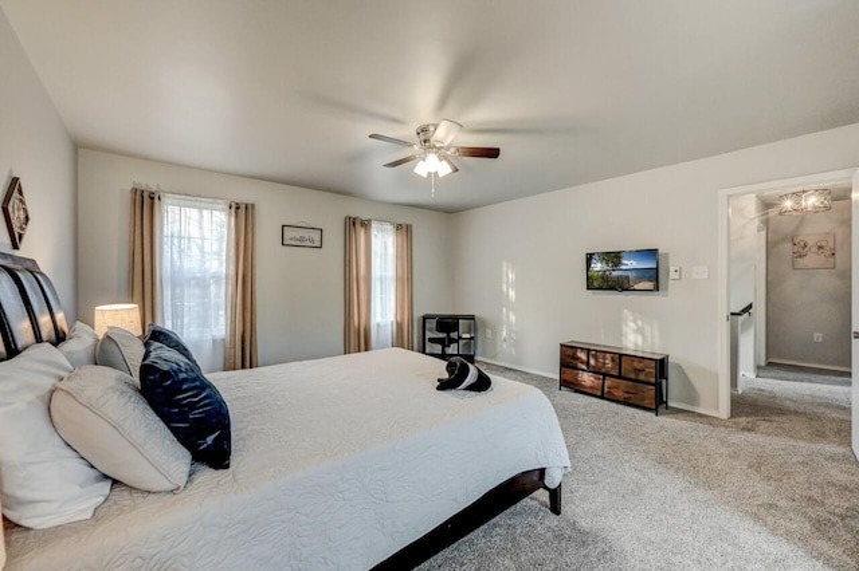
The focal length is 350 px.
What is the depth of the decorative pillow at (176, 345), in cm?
193.8
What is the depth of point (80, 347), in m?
1.696
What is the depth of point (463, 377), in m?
2.105
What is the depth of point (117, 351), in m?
1.769
